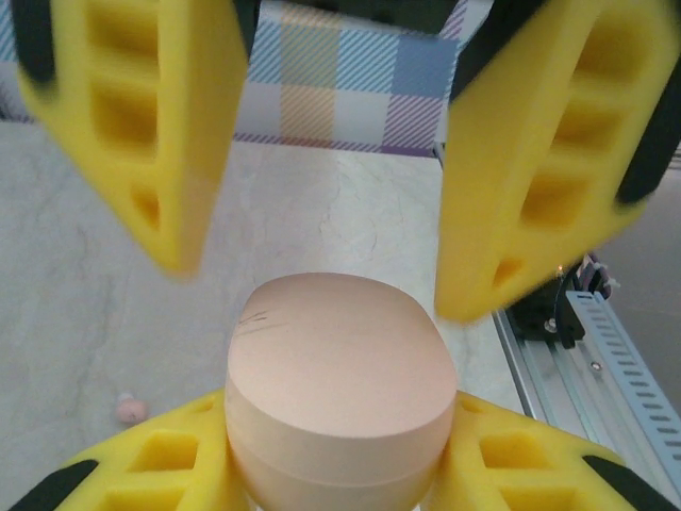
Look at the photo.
Given the point at (358, 377) and the point at (668, 324), return the one farther from the camera.
The point at (668, 324).
Pick the farther one: the point at (426, 492) or the point at (370, 223).
The point at (370, 223).
what is distance between the point at (335, 141) and the point at (426, 492)
27 inches.
How far back is the point at (335, 141) relative to the point at (618, 158), as seen by the camera?
26 inches.
What is the distance between the camera and the point at (659, 363)?
16 inches.
Now find how far the point at (618, 158) is from the point at (659, 363).
17 inches.
